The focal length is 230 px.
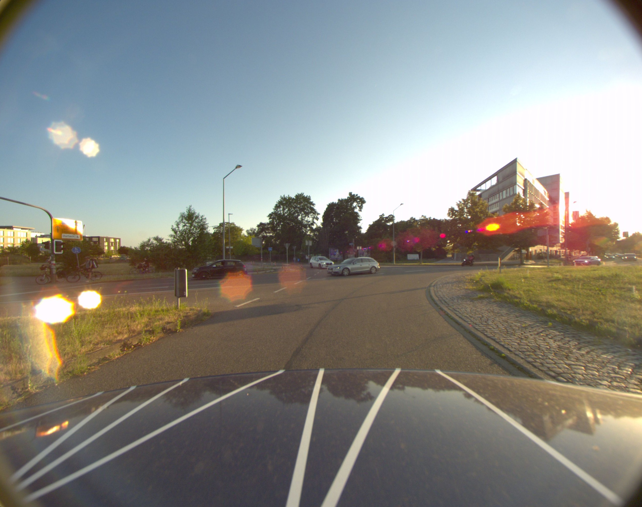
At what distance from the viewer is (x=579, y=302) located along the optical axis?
19.9 ft

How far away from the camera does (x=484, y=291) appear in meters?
8.63

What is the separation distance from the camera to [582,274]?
11828 millimetres

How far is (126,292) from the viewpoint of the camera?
1183cm

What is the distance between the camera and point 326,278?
1617cm

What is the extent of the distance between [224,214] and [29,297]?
13.8 meters

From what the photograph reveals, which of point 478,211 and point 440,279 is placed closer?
point 440,279

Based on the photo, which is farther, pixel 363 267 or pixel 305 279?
pixel 363 267

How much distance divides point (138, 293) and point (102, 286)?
249 inches

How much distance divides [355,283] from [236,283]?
7.66m

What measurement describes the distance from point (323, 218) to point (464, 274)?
4111cm

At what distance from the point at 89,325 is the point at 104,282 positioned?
16059mm

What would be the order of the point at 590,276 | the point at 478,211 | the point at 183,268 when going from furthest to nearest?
1. the point at 478,211
2. the point at 183,268
3. the point at 590,276

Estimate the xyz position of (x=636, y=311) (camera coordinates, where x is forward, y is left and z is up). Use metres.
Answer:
(5.13, -7.15, -1.26)

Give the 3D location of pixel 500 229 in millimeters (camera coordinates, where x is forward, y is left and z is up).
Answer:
(37781, -29895, 4395)

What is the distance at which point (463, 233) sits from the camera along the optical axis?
1546 inches

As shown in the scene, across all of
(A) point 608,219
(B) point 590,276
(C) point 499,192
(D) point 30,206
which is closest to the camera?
(B) point 590,276

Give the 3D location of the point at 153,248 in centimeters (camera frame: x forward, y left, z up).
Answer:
(2527, 1887, 86)

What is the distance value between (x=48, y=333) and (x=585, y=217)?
3213 inches

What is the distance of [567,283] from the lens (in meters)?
9.50

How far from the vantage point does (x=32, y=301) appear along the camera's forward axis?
957 cm

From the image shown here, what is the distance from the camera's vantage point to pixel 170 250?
2646cm

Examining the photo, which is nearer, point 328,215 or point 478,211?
point 478,211
